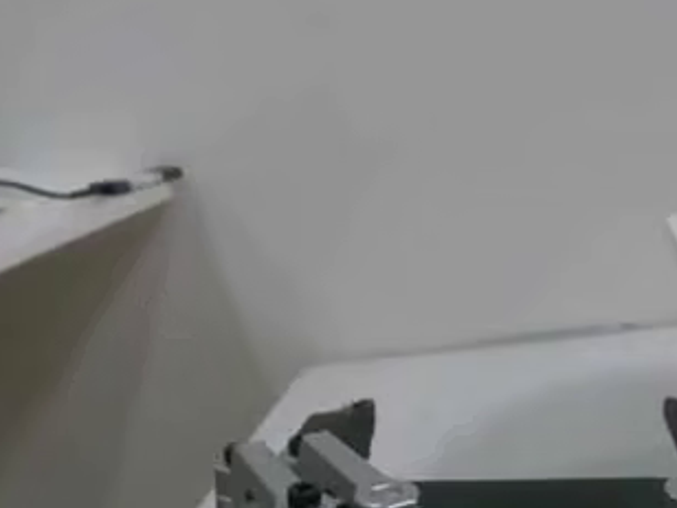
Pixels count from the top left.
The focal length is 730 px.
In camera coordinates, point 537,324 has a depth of 27.1 inches.
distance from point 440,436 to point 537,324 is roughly 7.2 inches
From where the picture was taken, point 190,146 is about 29.0 inches away.
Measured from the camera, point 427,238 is 27.4 inches away.
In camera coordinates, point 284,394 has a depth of 28.2 inches.
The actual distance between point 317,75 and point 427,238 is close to 7.2 inches.
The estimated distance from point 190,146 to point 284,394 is 10.1 inches.
